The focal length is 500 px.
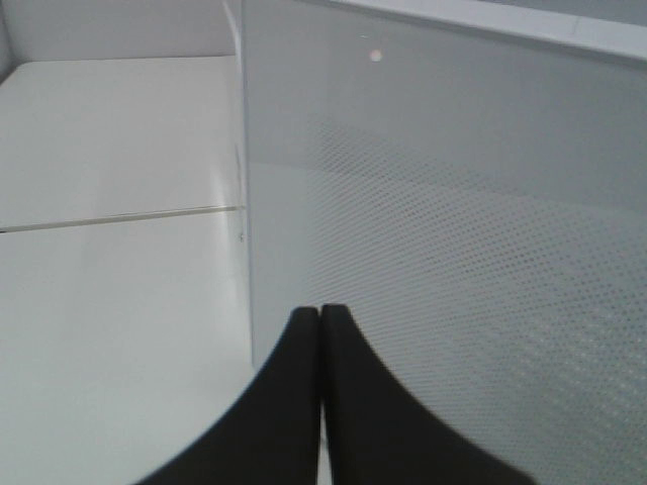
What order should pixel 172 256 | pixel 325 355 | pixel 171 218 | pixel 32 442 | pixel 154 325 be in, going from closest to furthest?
pixel 325 355 < pixel 32 442 < pixel 154 325 < pixel 172 256 < pixel 171 218

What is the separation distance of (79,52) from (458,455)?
992 mm

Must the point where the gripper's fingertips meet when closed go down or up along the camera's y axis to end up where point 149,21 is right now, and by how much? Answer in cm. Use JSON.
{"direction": "up", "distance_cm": 37.5}

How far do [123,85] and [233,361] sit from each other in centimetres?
68.2

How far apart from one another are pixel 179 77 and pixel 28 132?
0.975 feet

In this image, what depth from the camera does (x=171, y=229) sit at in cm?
50.6

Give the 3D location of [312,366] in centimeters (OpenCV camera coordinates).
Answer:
(-0.2, 2.7, 9.1)

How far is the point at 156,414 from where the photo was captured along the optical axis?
1.051 ft

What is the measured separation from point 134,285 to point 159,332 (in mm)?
68

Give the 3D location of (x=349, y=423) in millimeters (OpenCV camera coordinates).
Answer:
(4, 29, 72)

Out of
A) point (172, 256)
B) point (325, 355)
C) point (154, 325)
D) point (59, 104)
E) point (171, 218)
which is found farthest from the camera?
point (59, 104)

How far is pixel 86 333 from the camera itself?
381 millimetres

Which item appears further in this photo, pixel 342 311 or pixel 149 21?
pixel 149 21

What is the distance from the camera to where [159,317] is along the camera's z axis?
39.6cm

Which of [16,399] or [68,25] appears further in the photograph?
[68,25]

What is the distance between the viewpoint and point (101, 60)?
0.954m

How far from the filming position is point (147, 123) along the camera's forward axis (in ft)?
2.428

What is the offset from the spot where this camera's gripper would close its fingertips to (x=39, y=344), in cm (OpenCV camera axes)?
(-20.7, 5.9, 25.0)

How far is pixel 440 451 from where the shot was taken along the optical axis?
6.3 cm

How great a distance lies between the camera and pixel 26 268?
0.449m

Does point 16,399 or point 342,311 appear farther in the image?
point 16,399

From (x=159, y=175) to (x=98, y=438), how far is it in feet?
1.180

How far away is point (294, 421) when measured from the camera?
2.86 inches

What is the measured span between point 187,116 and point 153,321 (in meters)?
0.450

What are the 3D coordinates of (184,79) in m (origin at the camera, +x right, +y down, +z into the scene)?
(-0.249, -0.257, 0.910)

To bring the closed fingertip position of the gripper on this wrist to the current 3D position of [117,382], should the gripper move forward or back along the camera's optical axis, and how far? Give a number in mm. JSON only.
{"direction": "forward", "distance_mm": 221}

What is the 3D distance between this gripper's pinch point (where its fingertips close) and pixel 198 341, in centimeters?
27.7
